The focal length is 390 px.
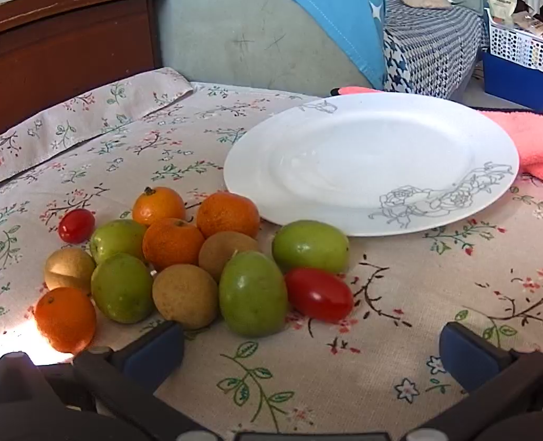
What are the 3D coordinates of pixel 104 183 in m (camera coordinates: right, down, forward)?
(-0.132, -0.030, 0.287)

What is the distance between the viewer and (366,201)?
227mm

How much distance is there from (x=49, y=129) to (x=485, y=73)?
1779 mm

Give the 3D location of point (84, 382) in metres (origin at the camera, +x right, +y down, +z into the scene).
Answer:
(-0.043, 0.036, 0.075)

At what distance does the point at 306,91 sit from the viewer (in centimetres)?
45.7

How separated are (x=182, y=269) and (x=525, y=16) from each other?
6.060 feet

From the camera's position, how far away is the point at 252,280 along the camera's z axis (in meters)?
0.147

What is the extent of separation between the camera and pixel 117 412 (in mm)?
66

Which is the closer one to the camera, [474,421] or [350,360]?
[474,421]

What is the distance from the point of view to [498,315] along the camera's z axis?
0.153m

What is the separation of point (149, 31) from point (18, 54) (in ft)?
0.708

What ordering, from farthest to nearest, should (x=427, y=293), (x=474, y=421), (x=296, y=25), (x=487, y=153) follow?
(x=296, y=25), (x=487, y=153), (x=427, y=293), (x=474, y=421)

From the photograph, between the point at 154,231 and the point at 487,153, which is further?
the point at 487,153

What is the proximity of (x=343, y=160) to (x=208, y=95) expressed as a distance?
0.861 feet

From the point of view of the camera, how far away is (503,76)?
1.457 metres

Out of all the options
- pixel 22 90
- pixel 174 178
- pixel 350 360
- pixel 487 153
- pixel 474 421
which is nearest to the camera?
pixel 474 421

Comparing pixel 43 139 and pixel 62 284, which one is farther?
pixel 43 139

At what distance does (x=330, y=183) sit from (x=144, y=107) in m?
0.305

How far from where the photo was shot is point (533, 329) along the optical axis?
142mm

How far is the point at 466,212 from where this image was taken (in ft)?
0.601

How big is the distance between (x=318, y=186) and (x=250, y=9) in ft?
1.017

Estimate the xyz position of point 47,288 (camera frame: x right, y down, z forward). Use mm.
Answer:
(-128, 37, 193)

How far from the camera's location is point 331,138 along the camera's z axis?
31.1 cm
